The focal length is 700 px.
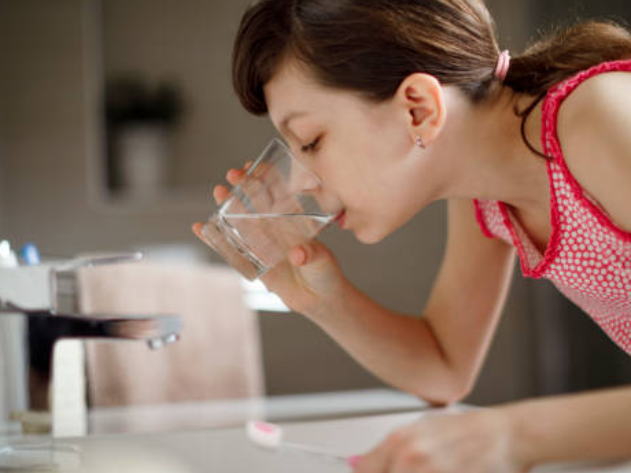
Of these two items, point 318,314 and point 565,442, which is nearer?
point 565,442

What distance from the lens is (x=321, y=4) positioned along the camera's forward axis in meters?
0.78

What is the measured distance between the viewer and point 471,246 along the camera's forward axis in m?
1.06

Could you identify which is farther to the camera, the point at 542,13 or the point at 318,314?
the point at 542,13

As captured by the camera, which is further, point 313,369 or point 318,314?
point 313,369

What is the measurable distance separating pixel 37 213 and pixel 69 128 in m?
0.31

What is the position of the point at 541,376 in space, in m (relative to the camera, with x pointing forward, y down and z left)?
(2.47, 0.50, -0.80)

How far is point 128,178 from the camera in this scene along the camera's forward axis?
8.11 ft

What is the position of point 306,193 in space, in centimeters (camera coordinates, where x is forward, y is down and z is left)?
(79, -5, 1)

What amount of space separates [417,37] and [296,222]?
244 millimetres

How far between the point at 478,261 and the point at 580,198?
0.36m

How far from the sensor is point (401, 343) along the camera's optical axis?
100cm

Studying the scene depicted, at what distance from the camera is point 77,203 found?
2445mm

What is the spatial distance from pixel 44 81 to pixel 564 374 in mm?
2044

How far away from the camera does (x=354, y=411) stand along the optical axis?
39.0 inches

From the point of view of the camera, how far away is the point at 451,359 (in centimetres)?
102

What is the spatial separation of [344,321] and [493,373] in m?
1.72

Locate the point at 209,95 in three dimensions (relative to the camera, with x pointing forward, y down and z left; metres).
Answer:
(2.49, -0.50, 0.37)

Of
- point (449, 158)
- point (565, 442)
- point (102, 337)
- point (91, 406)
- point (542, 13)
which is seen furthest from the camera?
point (542, 13)

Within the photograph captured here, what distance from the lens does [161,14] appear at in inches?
97.1

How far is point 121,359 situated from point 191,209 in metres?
1.00

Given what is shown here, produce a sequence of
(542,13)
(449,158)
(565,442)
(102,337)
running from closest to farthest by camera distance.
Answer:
1. (565,442)
2. (102,337)
3. (449,158)
4. (542,13)

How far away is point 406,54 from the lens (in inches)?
29.9
